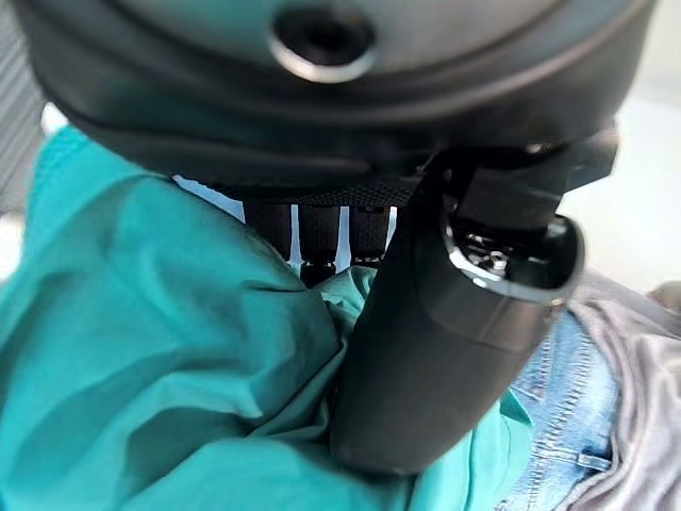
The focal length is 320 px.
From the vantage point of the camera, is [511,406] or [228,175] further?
[511,406]

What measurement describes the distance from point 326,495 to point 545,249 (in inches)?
3.20

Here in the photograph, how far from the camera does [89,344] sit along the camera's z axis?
0.281 ft

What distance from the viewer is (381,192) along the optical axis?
0.09m

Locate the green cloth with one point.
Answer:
(160, 382)

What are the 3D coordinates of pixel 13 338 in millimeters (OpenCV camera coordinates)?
(-94, 19, 87)

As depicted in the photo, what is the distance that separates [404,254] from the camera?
6.7 centimetres

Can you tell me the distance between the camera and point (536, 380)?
0.36 m

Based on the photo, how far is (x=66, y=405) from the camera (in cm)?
8.1

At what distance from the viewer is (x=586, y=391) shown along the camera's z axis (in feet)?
1.19

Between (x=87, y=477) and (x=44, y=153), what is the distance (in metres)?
0.11

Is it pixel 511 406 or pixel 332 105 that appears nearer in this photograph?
pixel 332 105

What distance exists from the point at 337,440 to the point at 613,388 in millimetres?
421

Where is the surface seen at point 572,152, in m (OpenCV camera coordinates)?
(0.038, -0.020, 0.056)

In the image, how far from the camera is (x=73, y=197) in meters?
0.10

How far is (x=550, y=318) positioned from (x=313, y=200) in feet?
0.20

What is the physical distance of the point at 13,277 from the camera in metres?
0.09

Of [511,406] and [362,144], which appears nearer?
[362,144]
